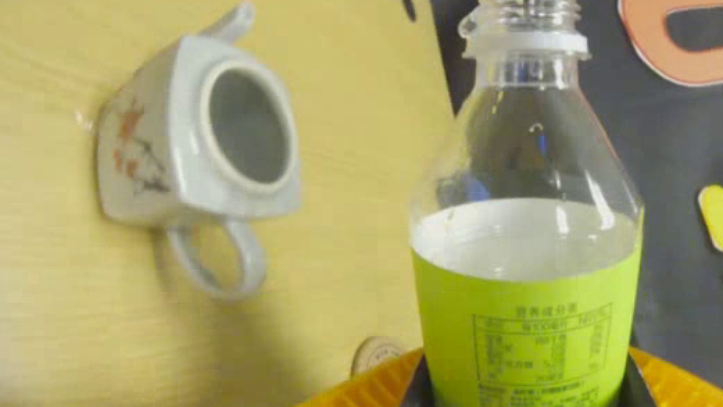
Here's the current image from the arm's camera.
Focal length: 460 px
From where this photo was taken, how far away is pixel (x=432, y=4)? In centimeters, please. 83.9 cm
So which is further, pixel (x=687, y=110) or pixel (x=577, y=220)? pixel (x=687, y=110)
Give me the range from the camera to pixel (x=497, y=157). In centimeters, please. 9.8 cm
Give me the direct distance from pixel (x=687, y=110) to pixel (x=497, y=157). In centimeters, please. 68.4 cm
